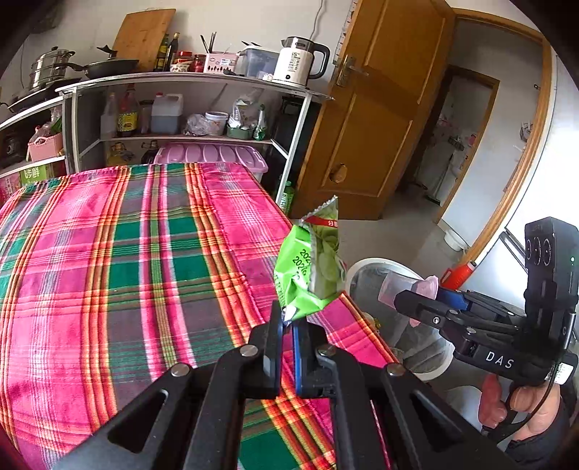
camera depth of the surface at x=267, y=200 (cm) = 36.5
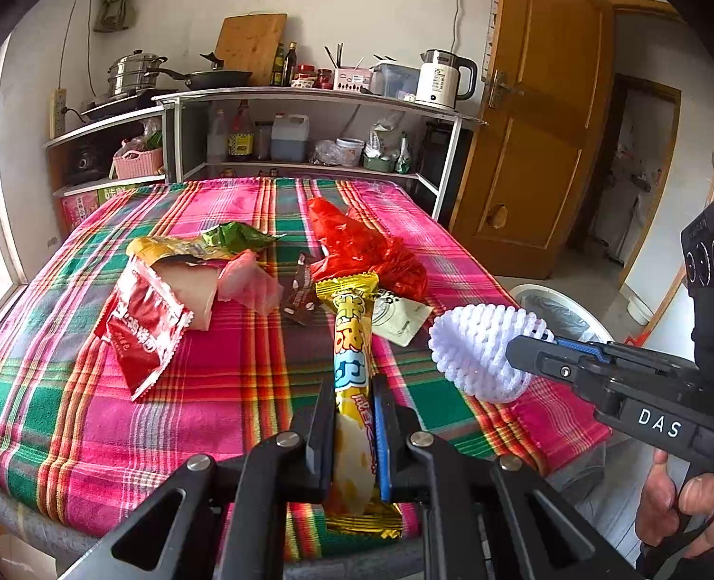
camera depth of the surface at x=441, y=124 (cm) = 123.7
